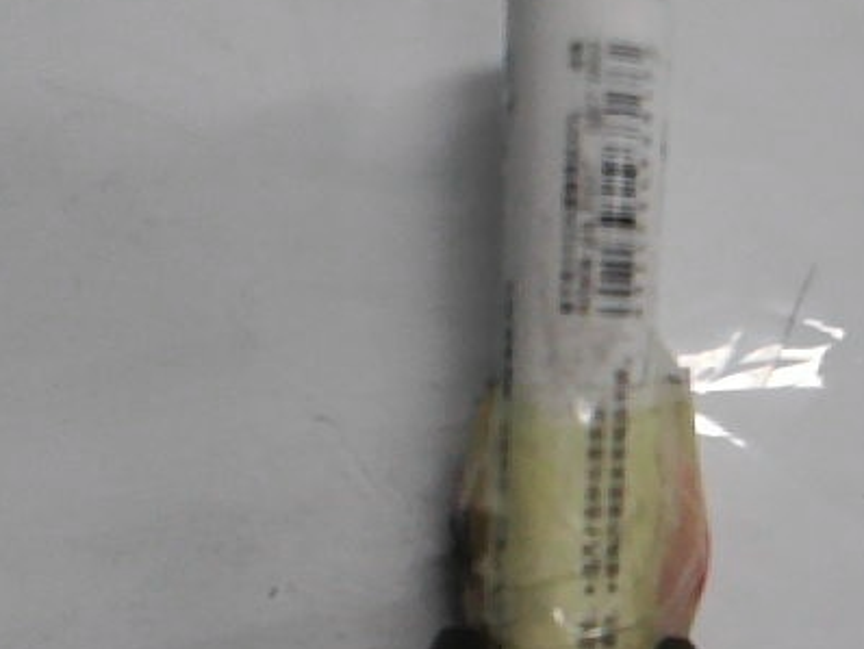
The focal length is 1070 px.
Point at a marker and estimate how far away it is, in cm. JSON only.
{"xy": [582, 495], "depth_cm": 10.1}
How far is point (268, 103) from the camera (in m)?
0.122
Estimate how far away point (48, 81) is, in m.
0.118
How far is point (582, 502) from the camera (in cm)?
10.1
